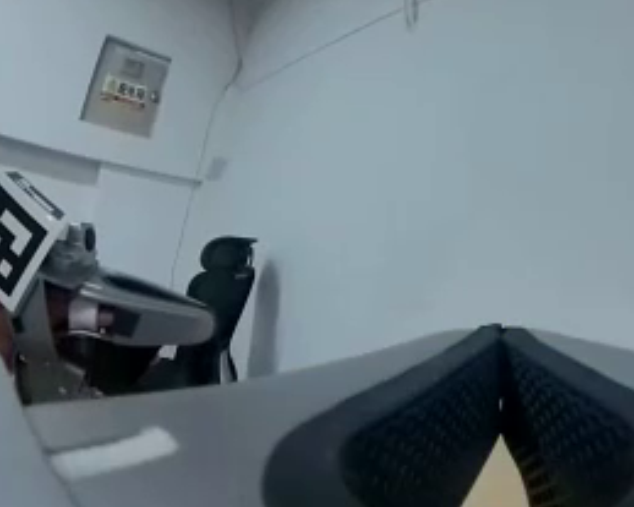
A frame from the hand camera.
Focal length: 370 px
distance camera point 402,123
No need to be exact. approx. 1.2 m
Tell me how far it is between point 402,123 and point 216,177. No need to be exact. approx. 1.6 m
Judging from the image, how far is point 339,317 from point 365,42? No need to be exact. approx. 1.1 m
I need to know: is point 625,292 nearer the camera than point 236,104 is? Yes or no? yes
Pick the nearer of point 522,45 and point 365,42. point 522,45
Say the depth of point 339,317. No need to be exact. approx. 1.5 m
